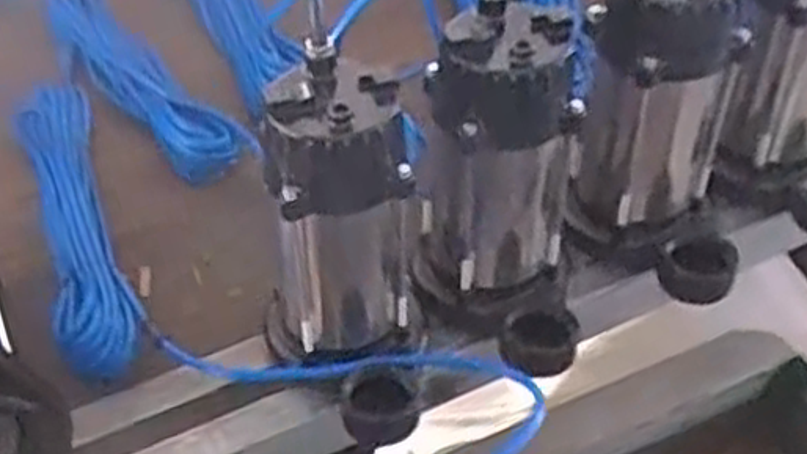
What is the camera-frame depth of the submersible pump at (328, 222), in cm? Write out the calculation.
Opposite edges: (338, 54), (349, 435)
True size across the view ≈ 25.8 cm
Apparent size = √((349 - 338)² + (435 - 54)²) = 381 px
Focal length ≈ 1050 px
Depth = focal length × true size / apparent size = 1050 × 25.8 / 381 = 71.1 cm
